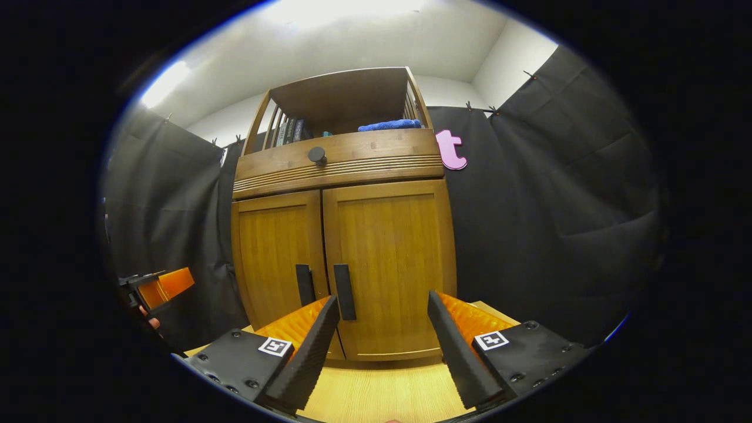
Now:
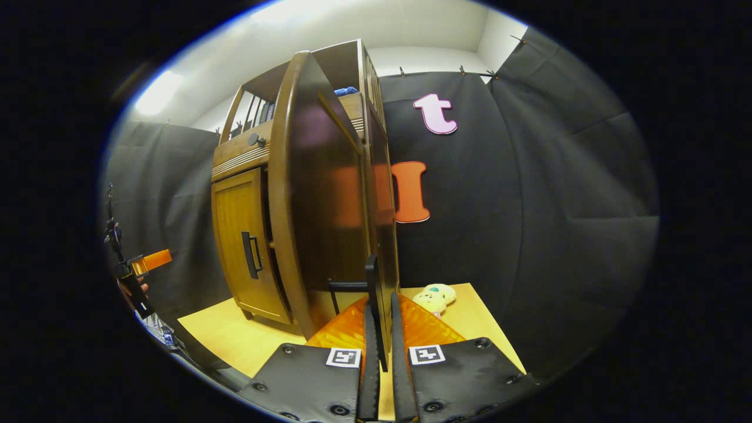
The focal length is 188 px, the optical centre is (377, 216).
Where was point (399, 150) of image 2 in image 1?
hidden
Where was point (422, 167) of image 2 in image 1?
hidden
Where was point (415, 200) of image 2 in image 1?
hidden
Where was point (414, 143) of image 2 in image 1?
hidden
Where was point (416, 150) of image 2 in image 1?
hidden
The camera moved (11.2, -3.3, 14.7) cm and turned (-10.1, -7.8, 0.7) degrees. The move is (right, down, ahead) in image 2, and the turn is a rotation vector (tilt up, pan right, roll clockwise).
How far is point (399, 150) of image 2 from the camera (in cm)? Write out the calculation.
In image 1: hidden, so can't triangulate
Estimated depth ≈ 41.4 cm
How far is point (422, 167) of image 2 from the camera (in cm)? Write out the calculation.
In image 1: hidden, so can't triangulate
Estimated depth ≈ 41.0 cm
